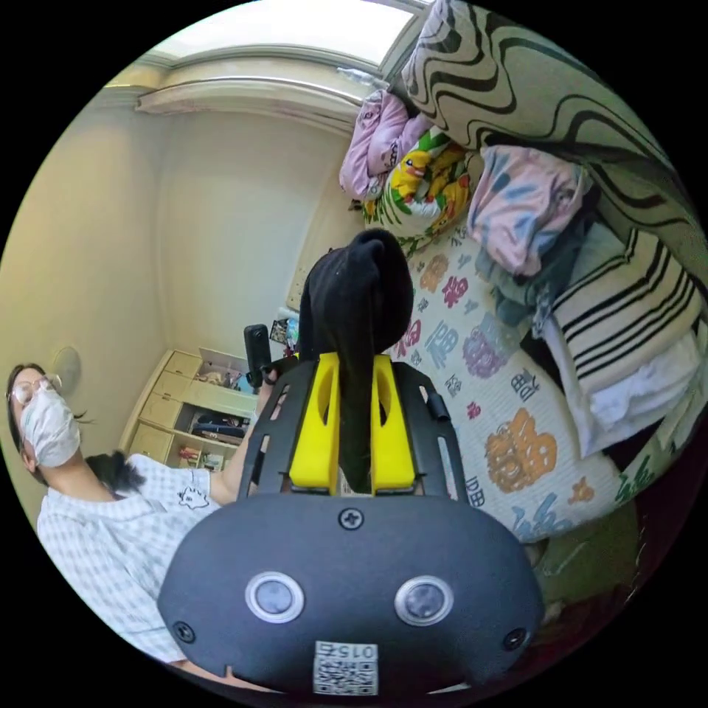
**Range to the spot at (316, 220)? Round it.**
~1.3 m.

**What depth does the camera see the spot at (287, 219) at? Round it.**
~1.3 m.

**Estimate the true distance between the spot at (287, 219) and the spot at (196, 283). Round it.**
~1.1 m.

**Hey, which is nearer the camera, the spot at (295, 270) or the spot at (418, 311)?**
The spot at (418, 311).

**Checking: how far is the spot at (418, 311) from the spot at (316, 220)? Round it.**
~1.2 m.

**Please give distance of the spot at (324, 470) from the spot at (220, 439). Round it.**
~2.2 m.

